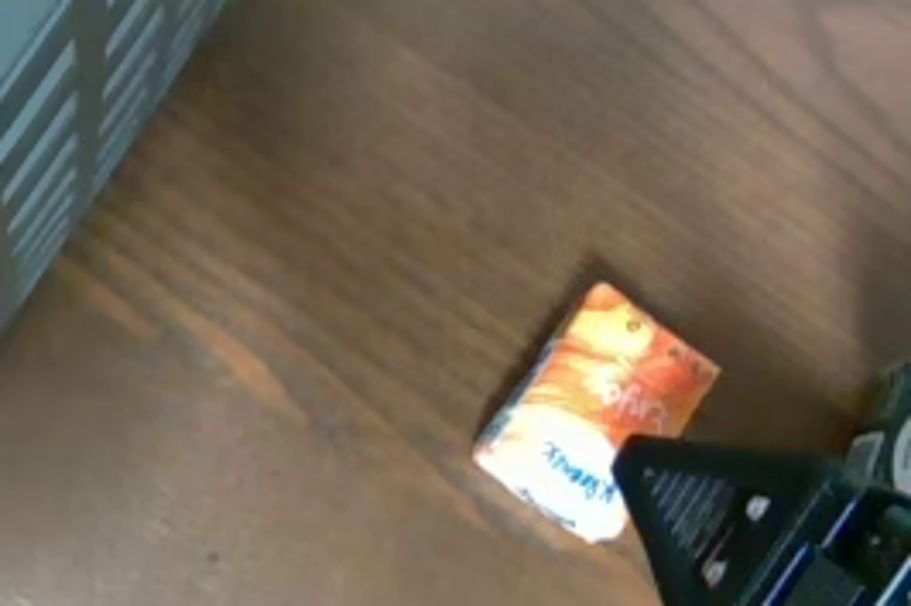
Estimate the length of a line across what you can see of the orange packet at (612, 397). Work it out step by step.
Real size ≈ 7.5 cm
Endpoints: (535, 504), (662, 329)
Size in pixels = sqrt((662 - 535)^2 + (504 - 329)^2) = 216 px
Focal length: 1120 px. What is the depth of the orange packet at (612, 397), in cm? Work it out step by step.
Distance from the camera = focal length * real size / size in pixels = 1120 * 7.5 / 216 = 38.9 cm
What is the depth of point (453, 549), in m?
0.39
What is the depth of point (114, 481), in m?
0.37
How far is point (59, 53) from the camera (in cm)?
20.1
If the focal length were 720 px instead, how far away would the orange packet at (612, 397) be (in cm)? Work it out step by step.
Distance from the camera = focal length * real size / size in pixels = 720 * 7.5 / 216 = 25.0 cm
